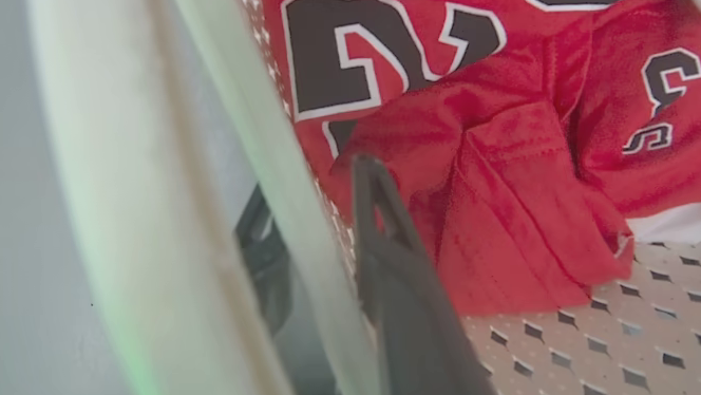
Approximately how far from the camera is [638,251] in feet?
0.679

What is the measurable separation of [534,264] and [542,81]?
0.069m

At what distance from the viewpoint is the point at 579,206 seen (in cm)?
19.5

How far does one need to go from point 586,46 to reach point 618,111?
0.027 metres

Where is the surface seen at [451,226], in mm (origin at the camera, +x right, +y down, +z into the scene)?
(38, 11, 200)

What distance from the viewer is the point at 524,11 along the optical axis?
184 millimetres

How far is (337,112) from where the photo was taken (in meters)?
0.188

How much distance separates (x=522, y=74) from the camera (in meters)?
0.196

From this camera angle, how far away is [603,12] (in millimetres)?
186

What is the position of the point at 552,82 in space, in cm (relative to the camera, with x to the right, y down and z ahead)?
(7.8, -4.4, 19.7)

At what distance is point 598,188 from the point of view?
19.8 centimetres

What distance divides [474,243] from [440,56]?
7.0 centimetres

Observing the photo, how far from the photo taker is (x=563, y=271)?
197 mm

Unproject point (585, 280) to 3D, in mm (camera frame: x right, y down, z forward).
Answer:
(87, 30, 198)

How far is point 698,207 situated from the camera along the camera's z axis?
200 mm

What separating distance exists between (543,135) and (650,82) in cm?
4.1

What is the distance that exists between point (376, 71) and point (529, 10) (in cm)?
6.0

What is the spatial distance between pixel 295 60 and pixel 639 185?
0.135 meters
